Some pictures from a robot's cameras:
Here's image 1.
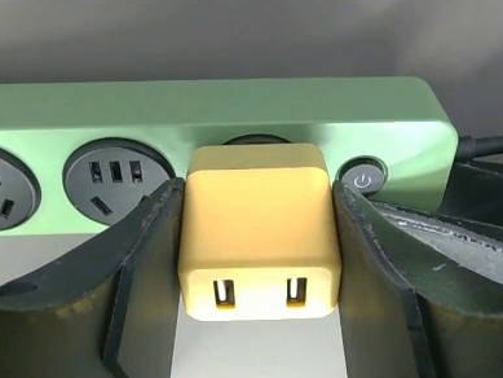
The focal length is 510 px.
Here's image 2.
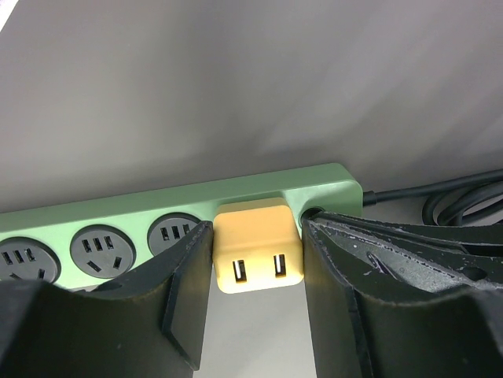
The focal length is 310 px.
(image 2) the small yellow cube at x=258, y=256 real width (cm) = 4
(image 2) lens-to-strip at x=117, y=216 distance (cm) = 17
